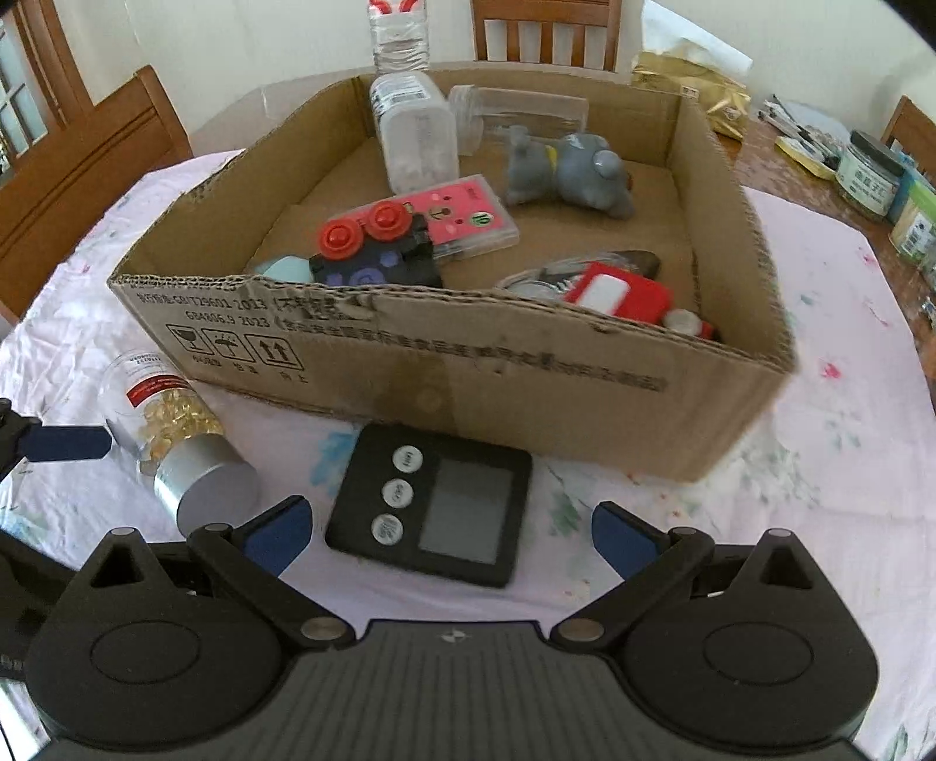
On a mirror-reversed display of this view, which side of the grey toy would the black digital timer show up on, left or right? right
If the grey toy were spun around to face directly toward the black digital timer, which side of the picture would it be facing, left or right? left
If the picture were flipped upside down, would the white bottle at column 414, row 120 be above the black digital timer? no
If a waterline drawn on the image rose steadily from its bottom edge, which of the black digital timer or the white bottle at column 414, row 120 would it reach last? the white bottle
